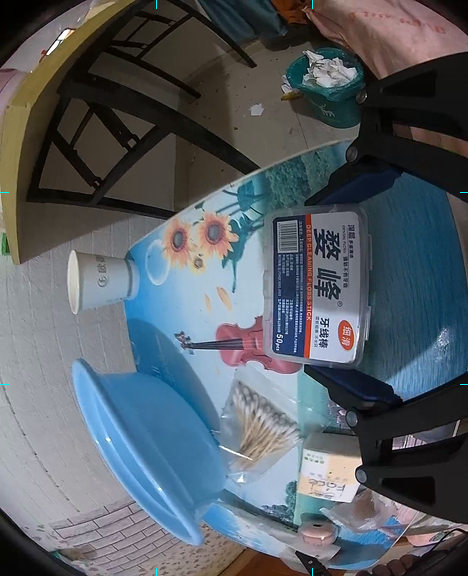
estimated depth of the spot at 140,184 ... 760 mm
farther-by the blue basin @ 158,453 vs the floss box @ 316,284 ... 26 mm
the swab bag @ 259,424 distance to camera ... 146 mm
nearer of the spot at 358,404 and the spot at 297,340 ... the spot at 358,404
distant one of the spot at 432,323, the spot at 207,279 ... the spot at 207,279
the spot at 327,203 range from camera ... 93 mm
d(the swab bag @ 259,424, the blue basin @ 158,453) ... 84 mm
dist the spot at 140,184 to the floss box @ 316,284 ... 917 mm
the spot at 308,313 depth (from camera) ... 101 mm
